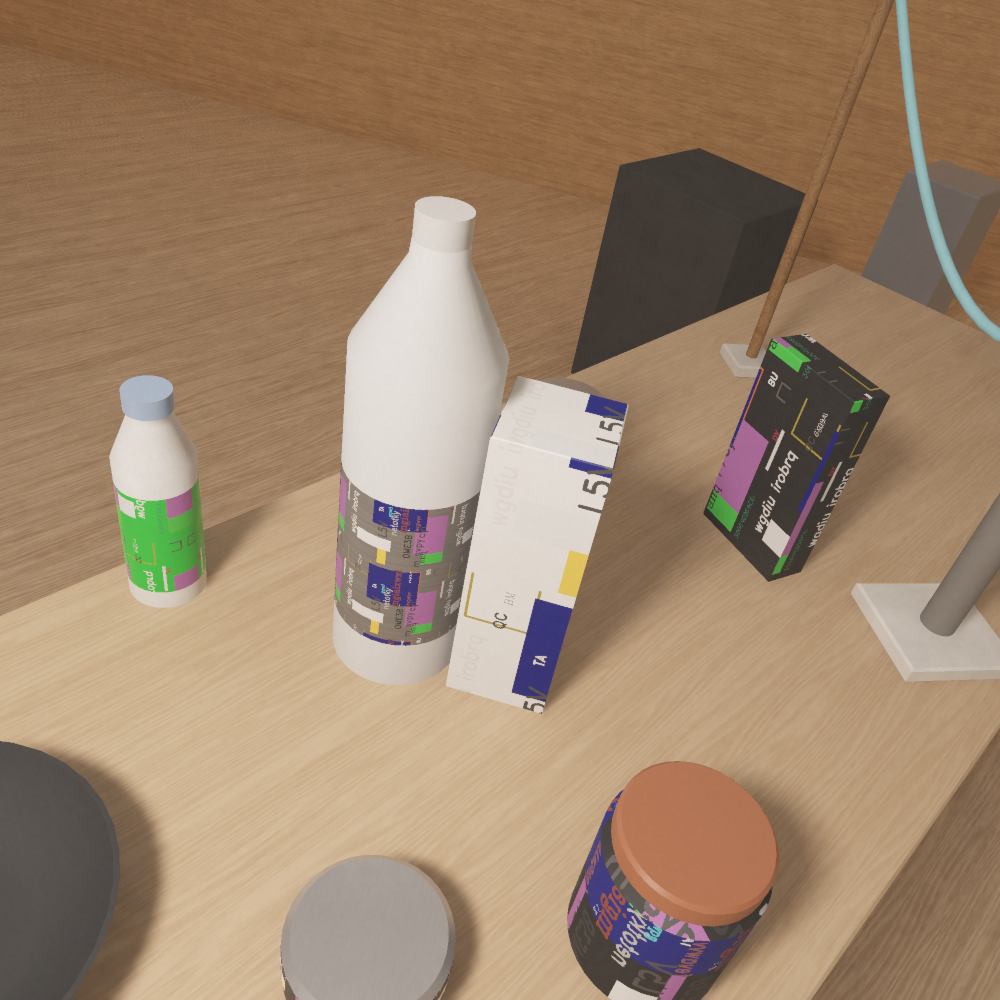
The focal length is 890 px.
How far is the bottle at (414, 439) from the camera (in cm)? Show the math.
True span ≈ 8.1 cm
Opposite edges: (343, 436), (488, 444)
Span in pixels = √((488 − 343)² + (444 − 436)²) = 145 px
Distance = focal length × true span ÷ span in pixels = 890 × 8.1 ÷ 145 = 49.7 cm
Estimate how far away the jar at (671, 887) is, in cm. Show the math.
True span ≈ 8.2 cm
Opposite edges: (589, 853), (756, 923)
Span in pixels = √((756 − 589)² + (923 − 853)²) = 181 px
Distance = focal length × true span ÷ span in pixels = 890 × 8.2 ÷ 181 = 40.3 cm
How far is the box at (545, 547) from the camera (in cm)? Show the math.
True span ≈ 6.7 cm
Opposite edges: (474, 527), (586, 559)
Span in pixels = √((586 − 474)² + (559 − 527)²) = 116 px
Distance = focal length × true span ÷ span in pixels = 890 × 6.7 ÷ 116 = 51.4 cm
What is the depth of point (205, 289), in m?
2.404
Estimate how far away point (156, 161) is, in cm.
302.2
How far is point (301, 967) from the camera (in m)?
0.418
